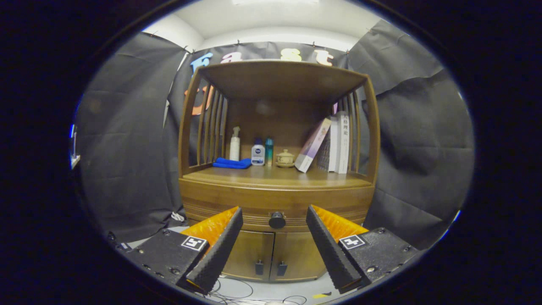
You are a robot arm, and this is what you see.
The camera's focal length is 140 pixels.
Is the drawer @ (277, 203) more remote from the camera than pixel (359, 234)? yes
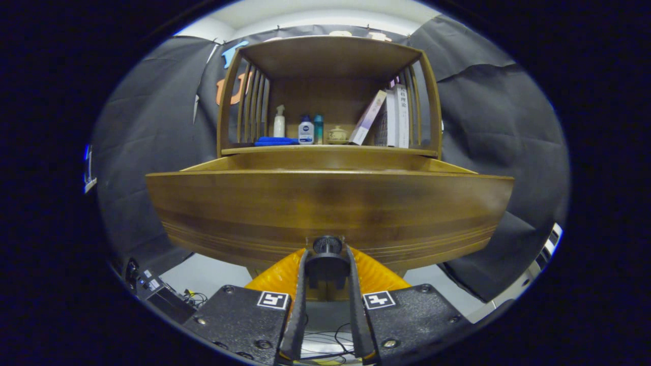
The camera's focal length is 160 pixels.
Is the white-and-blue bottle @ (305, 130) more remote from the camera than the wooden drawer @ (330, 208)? yes
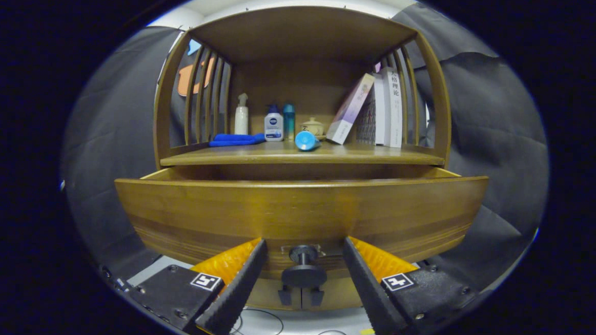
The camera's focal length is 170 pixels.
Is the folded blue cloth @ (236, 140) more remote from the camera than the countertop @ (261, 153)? yes
